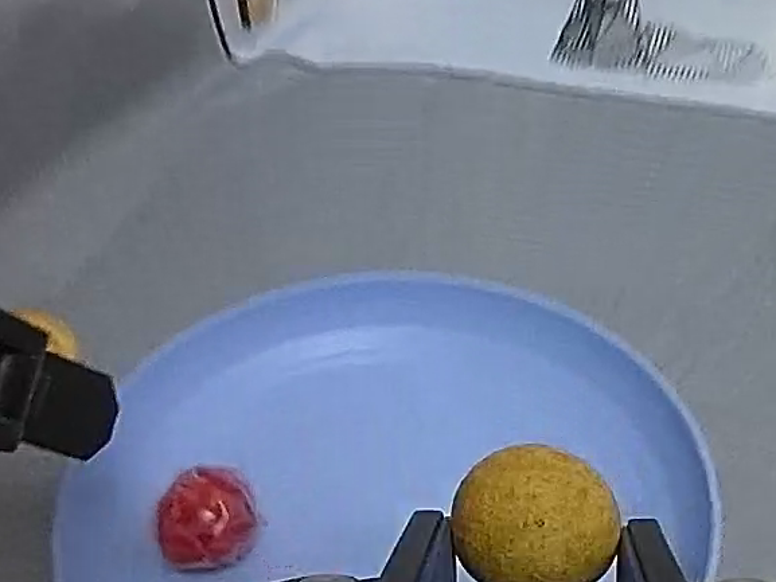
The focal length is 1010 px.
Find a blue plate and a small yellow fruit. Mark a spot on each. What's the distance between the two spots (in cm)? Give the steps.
Blue plate: at (348, 397), depth ≈ 35.0 cm
Small yellow fruit: at (535, 523), depth ≈ 13.8 cm
Offset across the image ≈ 6.7 cm
Depth offset = 35.0 − 13.8 = 21.2 cm
Total distance = √(offset across the image² + depth offset²) = √(6.7² + 21.2²) = 22.2 cm
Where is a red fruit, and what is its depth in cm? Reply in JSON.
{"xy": [207, 511], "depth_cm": 29.0}
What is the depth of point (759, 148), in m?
0.493
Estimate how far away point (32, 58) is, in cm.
40.9
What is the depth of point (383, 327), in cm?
36.9
